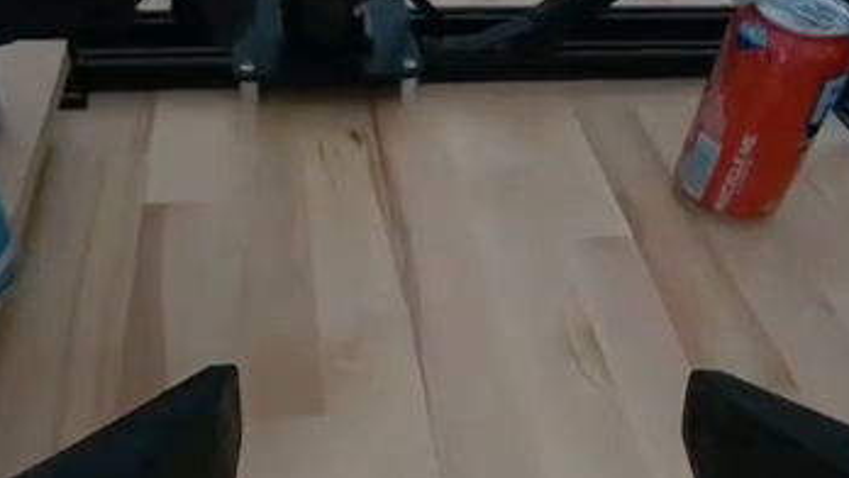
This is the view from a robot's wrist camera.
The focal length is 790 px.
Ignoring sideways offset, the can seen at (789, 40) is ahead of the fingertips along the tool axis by 312 mm.
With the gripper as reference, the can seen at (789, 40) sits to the right.
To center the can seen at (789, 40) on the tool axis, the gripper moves 176 mm right and 32 mm up.
